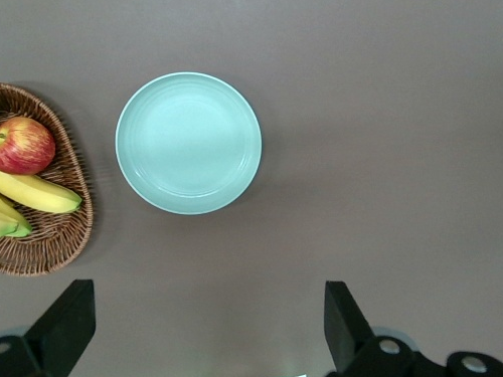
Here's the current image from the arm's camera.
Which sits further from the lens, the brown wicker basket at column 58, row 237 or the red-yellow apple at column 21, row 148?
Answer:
Looks like the brown wicker basket.
